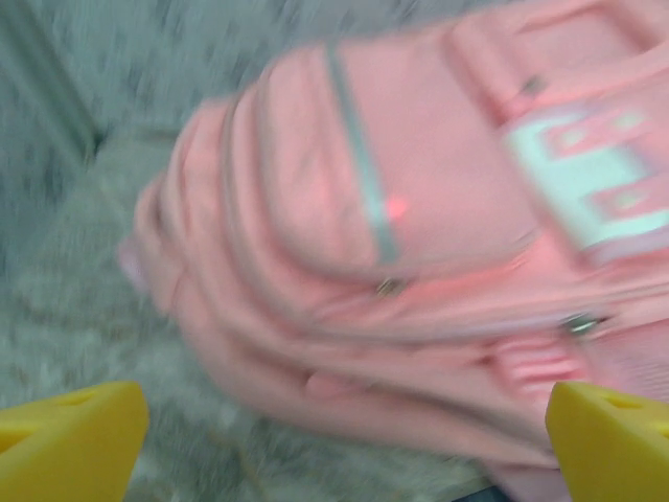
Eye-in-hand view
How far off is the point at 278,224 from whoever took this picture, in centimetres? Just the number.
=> 21.9
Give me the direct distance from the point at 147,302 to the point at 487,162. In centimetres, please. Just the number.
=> 24.1
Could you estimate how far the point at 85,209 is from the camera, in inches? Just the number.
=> 14.1
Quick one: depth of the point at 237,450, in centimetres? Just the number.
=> 20.8
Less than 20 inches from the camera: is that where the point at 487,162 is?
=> Yes.
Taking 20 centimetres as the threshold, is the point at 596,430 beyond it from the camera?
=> No.
